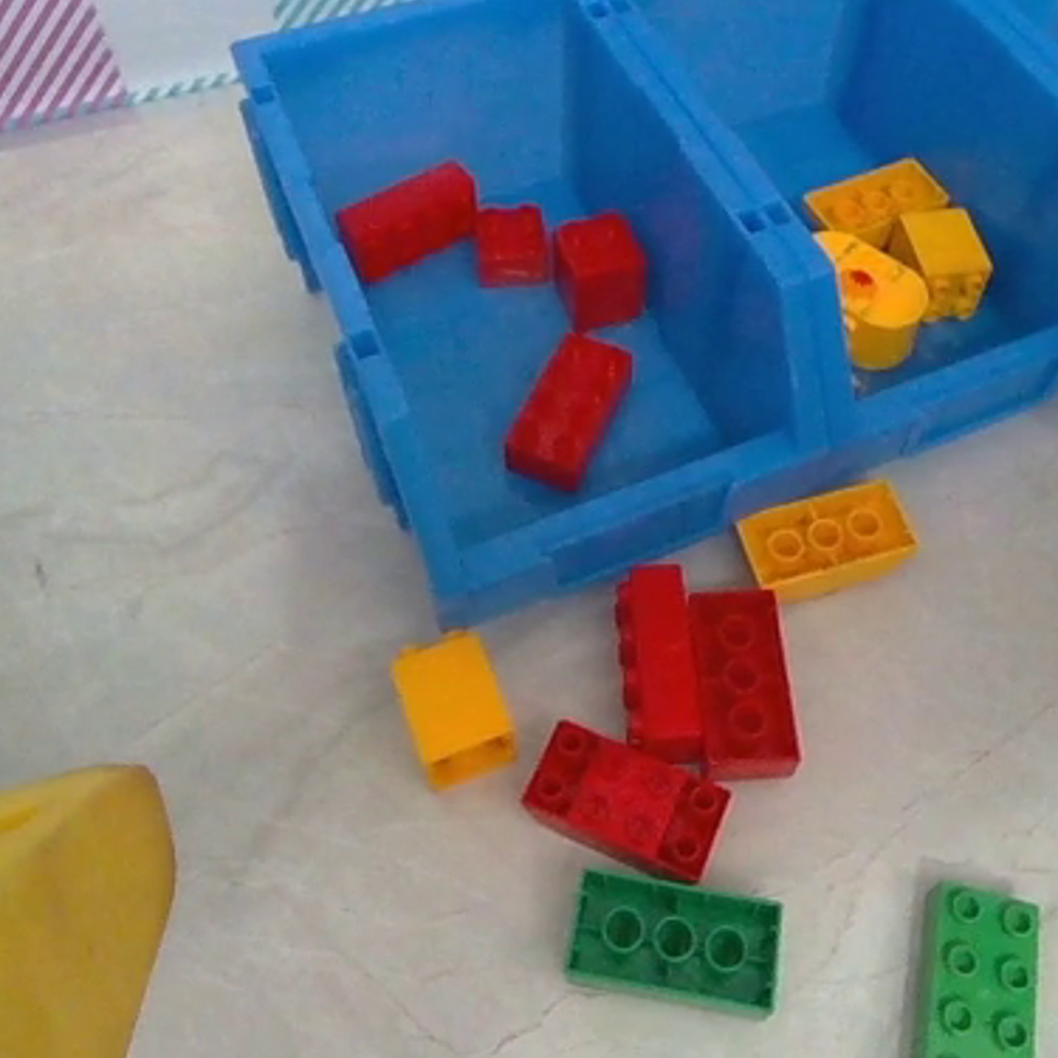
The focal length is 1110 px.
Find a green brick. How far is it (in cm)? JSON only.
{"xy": [661, 938], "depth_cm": 34.4}
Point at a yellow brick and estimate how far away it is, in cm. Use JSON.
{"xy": [452, 703], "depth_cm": 36.9}
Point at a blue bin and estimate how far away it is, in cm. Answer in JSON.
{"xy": [1005, 26], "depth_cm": 46.5}
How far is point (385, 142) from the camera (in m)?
0.50
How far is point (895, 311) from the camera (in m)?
0.47
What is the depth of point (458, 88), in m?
0.49
